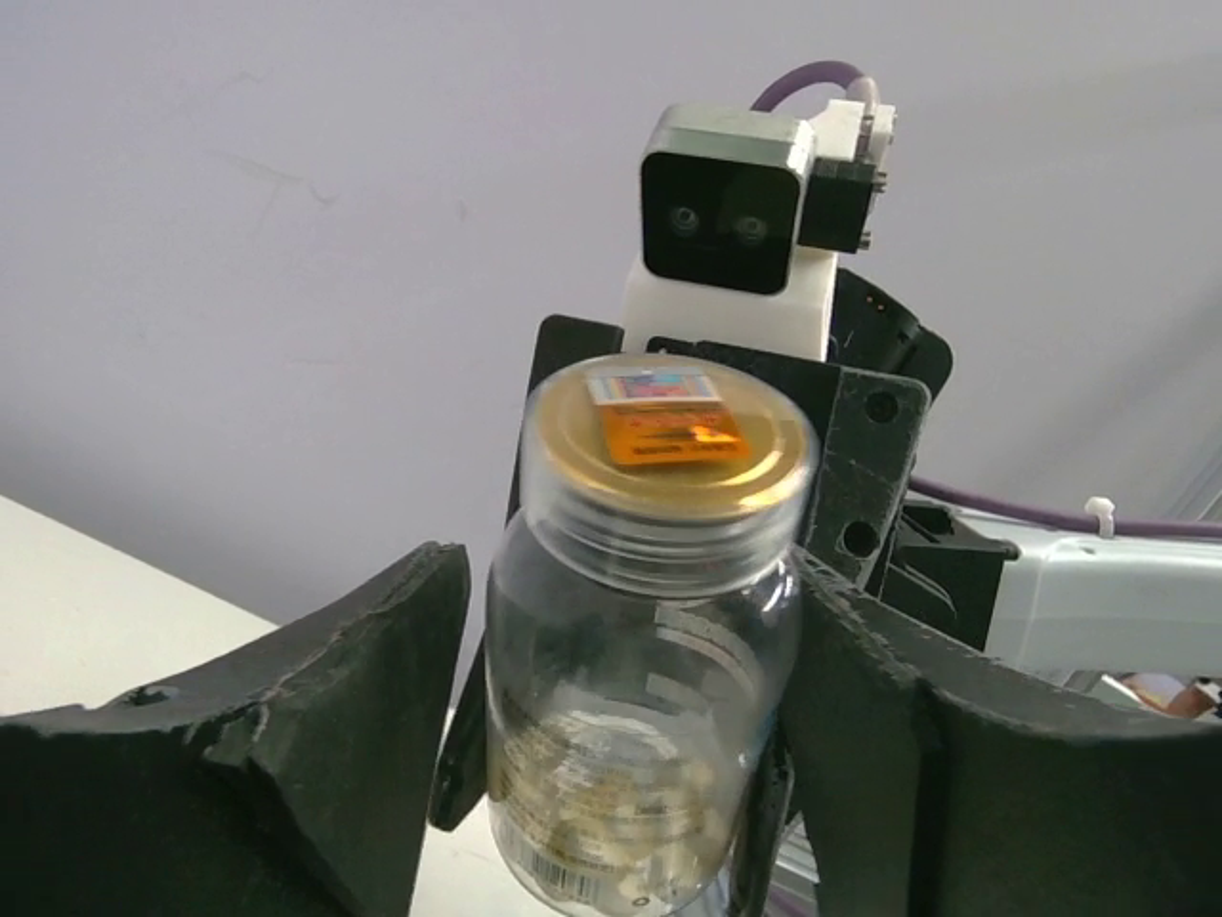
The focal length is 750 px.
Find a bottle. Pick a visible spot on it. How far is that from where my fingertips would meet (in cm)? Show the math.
Where the fingertips would meet: at (612, 557), depth ~ 14.9 cm
Bottle: at (646, 616), depth ~ 10.0 cm
Ahead = object depth - fingertip depth = 10.0 - 14.9 = -4.9 cm
Right of the fingertips ~ 0.5 cm
Down from the fingertips ~ 0.2 cm
Straight-line distance = sqrt(ahead**2 + right**2 + down**2) = sqrt((-4.9)**2 + 0.5**2 + 0.2**2) = 4.9 cm
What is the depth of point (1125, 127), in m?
0.55
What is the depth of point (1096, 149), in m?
0.55
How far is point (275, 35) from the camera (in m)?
0.49
